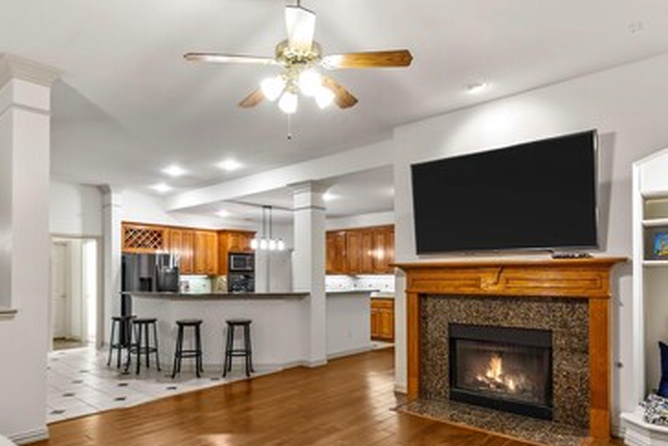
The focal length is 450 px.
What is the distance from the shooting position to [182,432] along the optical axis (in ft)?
11.5

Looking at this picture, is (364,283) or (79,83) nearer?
(79,83)

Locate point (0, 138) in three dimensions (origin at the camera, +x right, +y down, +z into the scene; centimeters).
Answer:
(-266, -65, 360)

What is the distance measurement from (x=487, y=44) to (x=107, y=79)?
2938 mm

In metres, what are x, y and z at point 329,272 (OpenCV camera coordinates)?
(-0.14, 1.19, 10.23)

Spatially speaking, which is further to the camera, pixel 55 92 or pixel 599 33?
pixel 55 92

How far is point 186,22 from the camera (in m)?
2.96

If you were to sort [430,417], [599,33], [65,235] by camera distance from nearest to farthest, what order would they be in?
[599,33] → [430,417] → [65,235]

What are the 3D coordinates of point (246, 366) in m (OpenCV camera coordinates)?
(-1.14, 1.88, 5.66)

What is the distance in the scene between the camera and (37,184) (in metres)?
3.51

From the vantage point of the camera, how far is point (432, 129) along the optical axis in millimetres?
4749

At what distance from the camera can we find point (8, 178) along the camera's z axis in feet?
11.3

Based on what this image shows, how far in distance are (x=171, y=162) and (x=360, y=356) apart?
4035 mm

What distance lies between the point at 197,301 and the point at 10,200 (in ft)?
9.82

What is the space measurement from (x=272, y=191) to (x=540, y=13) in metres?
4.64

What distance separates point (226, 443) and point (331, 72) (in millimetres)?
3017

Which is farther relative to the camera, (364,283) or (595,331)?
(364,283)

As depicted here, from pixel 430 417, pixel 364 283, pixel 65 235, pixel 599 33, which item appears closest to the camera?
pixel 599 33

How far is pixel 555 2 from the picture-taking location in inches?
115

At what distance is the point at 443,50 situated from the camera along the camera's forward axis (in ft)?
11.2

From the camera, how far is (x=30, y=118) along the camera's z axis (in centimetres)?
351

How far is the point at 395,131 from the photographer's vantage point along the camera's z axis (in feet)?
16.6

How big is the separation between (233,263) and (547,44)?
7522 millimetres
